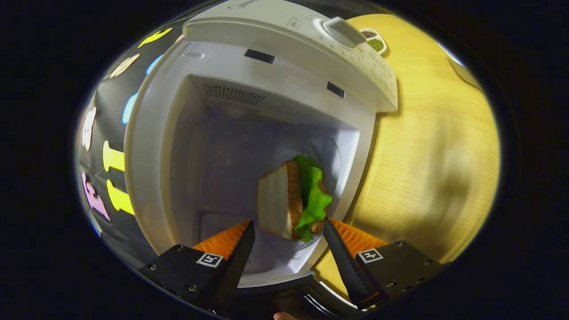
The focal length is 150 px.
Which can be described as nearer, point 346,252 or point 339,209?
point 346,252

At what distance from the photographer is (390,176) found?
0.473ft

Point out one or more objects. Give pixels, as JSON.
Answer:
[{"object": "microwave", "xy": [266, 133]}, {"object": "knob", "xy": [342, 29]}, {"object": "sandwich", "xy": [289, 200]}, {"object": "yellow wooden table", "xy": [426, 146]}]

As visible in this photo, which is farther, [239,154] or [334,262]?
[239,154]

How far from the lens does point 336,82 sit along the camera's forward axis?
0.097 metres

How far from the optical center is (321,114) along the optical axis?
0.116m

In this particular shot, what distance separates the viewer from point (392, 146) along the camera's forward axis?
145 mm

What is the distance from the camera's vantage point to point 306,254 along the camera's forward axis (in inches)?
7.22

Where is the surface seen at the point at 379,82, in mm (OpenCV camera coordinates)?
(85, -82, 86)

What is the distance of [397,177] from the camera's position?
0.136m

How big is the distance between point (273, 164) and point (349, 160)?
0.191m

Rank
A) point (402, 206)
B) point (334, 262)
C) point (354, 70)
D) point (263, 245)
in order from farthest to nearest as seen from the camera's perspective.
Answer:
point (263, 245), point (334, 262), point (402, 206), point (354, 70)

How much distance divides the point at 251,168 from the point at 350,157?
8.99 inches

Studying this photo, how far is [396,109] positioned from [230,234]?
23.2 centimetres

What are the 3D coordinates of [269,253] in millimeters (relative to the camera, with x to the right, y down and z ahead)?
(-32, 207, 230)

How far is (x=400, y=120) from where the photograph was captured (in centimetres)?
13.2

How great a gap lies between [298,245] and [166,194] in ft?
0.690

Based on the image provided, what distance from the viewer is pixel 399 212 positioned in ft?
0.403
